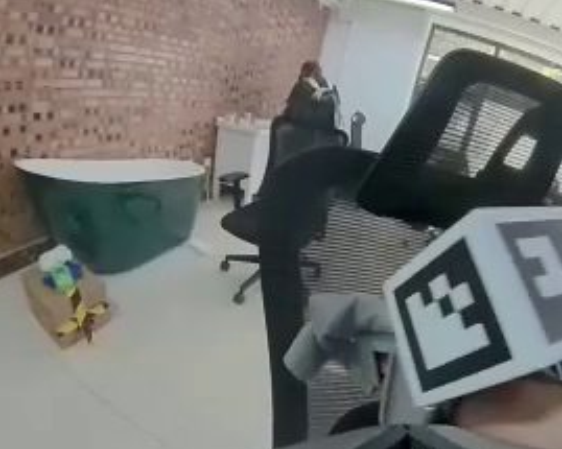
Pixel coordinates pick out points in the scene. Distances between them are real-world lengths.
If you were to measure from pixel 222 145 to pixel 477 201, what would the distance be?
10.246 ft

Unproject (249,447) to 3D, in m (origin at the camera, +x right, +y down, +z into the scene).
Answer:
(-0.166, 0.781, 1.024)

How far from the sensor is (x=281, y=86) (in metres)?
3.75

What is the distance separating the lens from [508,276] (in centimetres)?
9.6

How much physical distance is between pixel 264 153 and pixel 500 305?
3151 millimetres

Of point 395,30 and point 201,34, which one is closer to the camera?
point 201,34

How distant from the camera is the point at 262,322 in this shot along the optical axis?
5.533 ft

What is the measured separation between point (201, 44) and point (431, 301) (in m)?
3.00

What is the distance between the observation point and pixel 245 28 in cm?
291.1

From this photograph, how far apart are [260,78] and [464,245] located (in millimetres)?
3648

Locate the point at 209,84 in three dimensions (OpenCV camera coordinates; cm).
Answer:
(-67.2, -122.0, 286.9)

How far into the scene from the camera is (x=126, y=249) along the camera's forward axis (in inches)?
77.26

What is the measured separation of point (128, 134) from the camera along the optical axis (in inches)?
93.72

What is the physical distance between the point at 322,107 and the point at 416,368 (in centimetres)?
201.2

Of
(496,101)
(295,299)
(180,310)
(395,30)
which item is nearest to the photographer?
(496,101)

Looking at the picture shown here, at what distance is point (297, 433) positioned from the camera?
34.2cm

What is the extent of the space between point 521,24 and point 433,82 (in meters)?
4.15

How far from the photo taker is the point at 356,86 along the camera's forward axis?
3.96 meters

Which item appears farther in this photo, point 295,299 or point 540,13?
point 540,13

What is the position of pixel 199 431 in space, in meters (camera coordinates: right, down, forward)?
(-0.347, 0.731, 1.080)

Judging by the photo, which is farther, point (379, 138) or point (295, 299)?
point (379, 138)

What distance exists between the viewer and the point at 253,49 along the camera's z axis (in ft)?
10.27

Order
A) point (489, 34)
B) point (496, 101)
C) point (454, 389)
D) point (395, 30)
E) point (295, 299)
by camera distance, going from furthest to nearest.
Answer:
point (395, 30), point (489, 34), point (295, 299), point (496, 101), point (454, 389)
